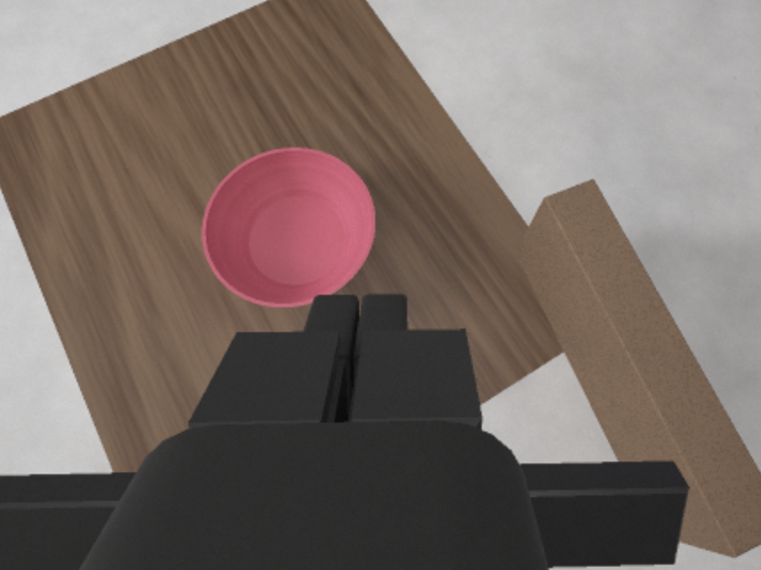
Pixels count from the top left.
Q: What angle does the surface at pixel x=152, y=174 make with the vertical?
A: around 90°
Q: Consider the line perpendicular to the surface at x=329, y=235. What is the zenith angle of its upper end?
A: around 0°
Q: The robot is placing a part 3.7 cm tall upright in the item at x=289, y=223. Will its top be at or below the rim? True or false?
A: false
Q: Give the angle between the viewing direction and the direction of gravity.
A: around 16°
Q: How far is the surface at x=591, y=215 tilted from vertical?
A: around 90°
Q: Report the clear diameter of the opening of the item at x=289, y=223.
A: around 8.6 cm
